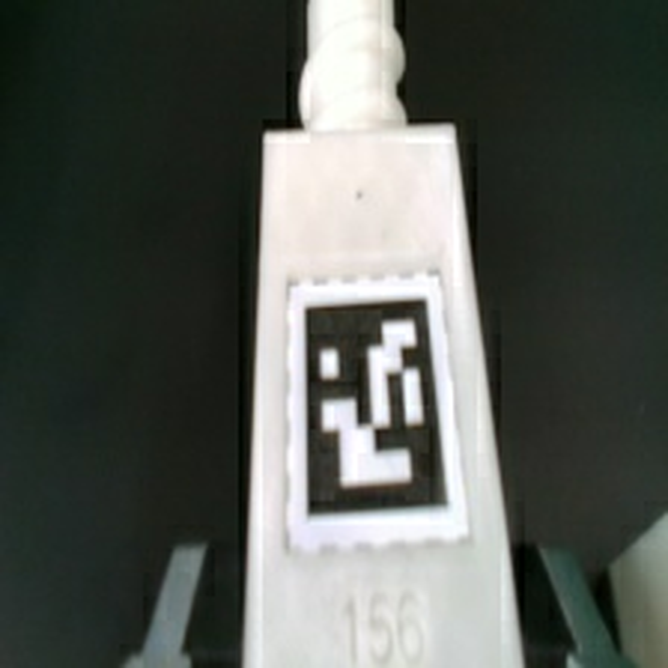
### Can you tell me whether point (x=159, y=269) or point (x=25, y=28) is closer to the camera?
point (x=159, y=269)

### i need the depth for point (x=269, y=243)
7.1 centimetres

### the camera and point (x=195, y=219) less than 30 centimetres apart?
yes

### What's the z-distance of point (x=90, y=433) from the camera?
10.9 centimetres

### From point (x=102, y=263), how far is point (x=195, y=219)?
2.4 centimetres

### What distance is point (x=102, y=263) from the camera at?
12.3 centimetres

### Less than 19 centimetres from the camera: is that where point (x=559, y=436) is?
yes

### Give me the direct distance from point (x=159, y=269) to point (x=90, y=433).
2.9 centimetres

